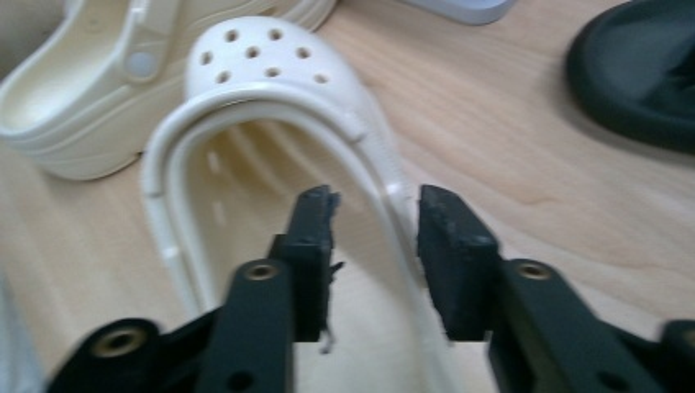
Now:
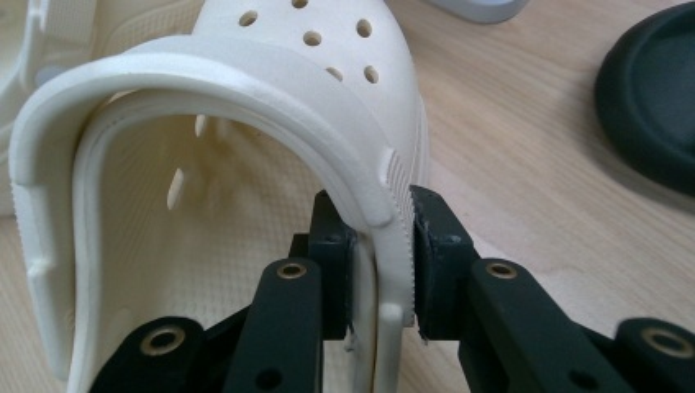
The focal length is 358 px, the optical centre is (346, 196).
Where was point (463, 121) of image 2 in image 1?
[460, 97]
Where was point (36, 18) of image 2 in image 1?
[137, 14]
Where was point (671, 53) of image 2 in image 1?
[621, 36]
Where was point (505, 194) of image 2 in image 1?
[497, 148]
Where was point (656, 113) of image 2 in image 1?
[611, 78]
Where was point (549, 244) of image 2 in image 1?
[534, 184]
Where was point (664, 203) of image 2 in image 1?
[625, 150]
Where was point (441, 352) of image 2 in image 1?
hidden
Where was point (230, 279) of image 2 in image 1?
[271, 223]
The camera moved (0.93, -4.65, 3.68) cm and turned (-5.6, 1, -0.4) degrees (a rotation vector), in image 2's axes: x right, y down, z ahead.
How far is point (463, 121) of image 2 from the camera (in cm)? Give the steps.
Same point in image 1: (460, 97)
Lens distortion: small
Corrected for the turn = (460, 97) rotated by (5.6, -1, 0.4) degrees = (458, 60)
Disparity in y = 60 − 121 = -61 px
Pixels from centre = 60 − 196 = -136 px
Depth = (focal length × move down − pixels from centre × move ahead) / disparity = (358 × (-4.65) − (-136) × 3.68) / (-61) = (-1664.7 − (-500.48)) / (-61) = -1164.22 / (-61) = 19.1 cm
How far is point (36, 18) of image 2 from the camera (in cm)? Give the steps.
Same point in image 1: (137, 14)
Lens distortion: small
Corrected for the turn = (137, 14) rotated by (5.6, -1, 0.4) degrees = (118, -36)
Disparity in x = 118 − 36 = 82 px
Pixels from centre = 118 − 346 = -228 px
Depth = (focal length × move right − pixels from centre × move ahead) / disparity = (358 × 0.93 − (-228) × 3.68) / 82 = (332.94 − (-839.04)) / 82 = 1171.98 / 82 = 14.3 cm
